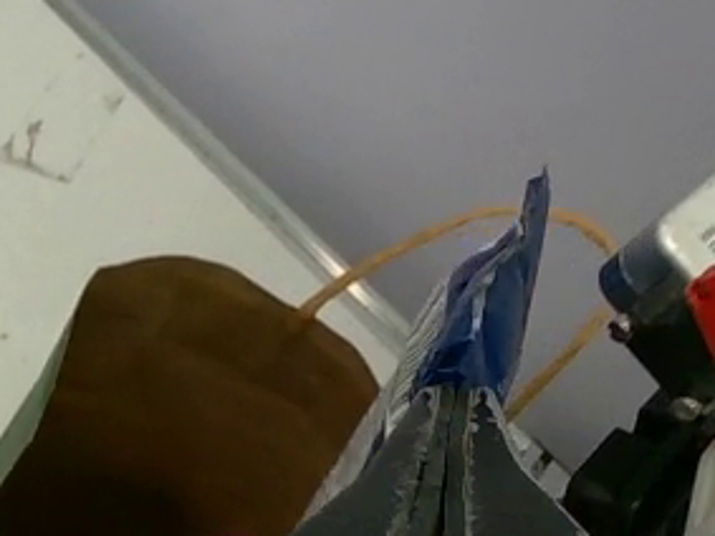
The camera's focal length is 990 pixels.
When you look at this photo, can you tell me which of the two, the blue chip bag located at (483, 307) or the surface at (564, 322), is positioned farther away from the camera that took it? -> surface at (564, 322)
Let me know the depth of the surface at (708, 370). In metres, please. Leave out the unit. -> 0.180
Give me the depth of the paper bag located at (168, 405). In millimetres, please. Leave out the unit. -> 396
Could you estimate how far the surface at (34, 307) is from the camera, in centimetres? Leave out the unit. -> 59.7
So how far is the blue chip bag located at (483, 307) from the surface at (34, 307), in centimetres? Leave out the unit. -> 49.1
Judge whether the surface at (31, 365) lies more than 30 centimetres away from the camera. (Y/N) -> Y
